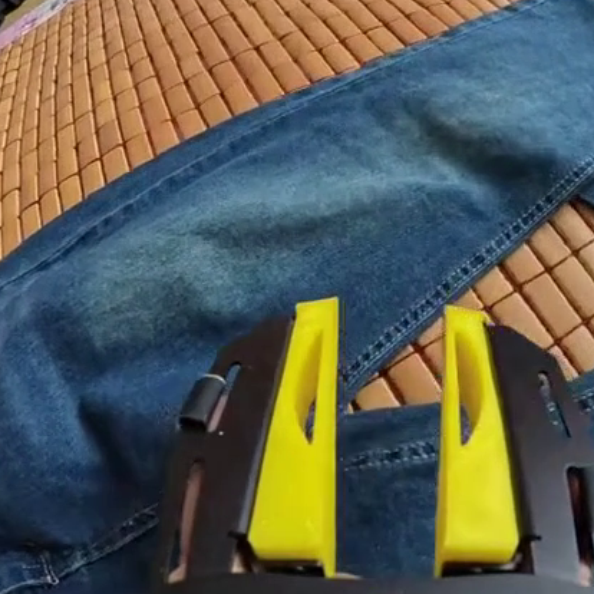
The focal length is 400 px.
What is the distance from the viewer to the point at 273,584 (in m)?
0.052

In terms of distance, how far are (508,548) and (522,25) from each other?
0.476m

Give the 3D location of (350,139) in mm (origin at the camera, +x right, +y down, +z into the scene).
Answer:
(39, -126, 308)

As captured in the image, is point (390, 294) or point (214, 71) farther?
point (214, 71)

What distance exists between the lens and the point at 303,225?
0.284m

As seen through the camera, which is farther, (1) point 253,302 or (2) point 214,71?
(2) point 214,71

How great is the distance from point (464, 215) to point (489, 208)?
21 mm

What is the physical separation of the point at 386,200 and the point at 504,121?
0.129 metres

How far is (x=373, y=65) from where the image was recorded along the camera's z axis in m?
0.333

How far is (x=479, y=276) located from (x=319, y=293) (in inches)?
4.40

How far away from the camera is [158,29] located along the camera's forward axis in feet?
1.429

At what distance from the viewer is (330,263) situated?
275mm

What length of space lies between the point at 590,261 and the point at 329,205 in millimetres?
199

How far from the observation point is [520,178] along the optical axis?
0.268m

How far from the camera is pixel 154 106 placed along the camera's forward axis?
0.369m

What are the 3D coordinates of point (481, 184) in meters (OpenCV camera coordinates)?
(0.136, -0.087, 0.275)

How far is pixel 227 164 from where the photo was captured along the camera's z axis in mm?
317

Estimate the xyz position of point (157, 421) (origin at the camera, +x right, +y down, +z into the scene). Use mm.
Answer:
(-89, 75, 242)

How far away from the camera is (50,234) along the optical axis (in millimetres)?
332

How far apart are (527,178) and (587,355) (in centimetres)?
14.2
